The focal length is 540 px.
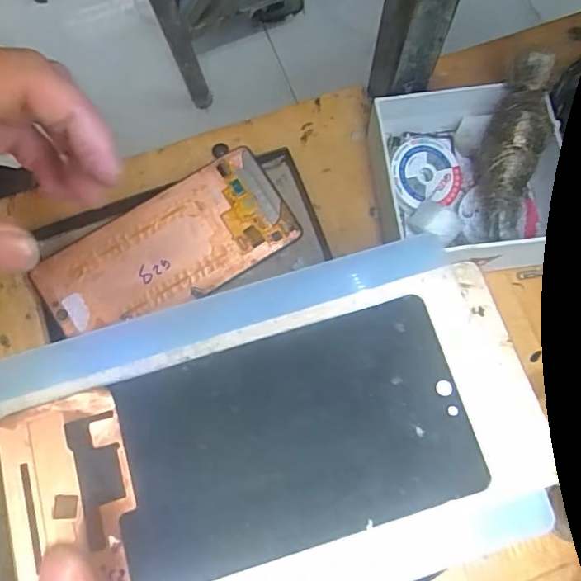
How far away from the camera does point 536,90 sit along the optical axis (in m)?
0.292

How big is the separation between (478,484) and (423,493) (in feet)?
0.058

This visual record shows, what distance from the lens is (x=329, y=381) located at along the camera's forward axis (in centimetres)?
18.2

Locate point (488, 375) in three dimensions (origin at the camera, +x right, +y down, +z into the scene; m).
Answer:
(0.067, 0.029, 0.182)

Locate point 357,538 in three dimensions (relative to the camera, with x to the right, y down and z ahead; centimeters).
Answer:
(2.1, 7.9, 17.0)

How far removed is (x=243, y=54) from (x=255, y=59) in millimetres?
30

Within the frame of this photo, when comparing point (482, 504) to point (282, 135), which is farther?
point (282, 135)

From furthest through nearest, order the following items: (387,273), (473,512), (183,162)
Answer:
1. (183,162)
2. (387,273)
3. (473,512)

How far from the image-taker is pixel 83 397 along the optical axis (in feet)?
0.597

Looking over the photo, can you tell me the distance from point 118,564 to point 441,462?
108mm

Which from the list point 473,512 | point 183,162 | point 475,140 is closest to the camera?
point 473,512

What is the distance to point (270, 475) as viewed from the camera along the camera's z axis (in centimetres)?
17.5

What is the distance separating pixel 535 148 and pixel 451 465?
0.640 feet

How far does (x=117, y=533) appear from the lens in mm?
172

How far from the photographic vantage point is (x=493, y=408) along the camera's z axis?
0.179 meters

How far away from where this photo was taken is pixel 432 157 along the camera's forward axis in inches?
12.87

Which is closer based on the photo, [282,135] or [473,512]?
[473,512]

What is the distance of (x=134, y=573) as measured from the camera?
6.64 inches

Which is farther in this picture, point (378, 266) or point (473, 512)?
point (378, 266)

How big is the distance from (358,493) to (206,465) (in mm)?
50

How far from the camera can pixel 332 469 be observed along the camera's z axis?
0.174m

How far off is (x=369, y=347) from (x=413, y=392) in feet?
0.069

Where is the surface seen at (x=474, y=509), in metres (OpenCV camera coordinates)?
(0.059, 0.070, 0.170)
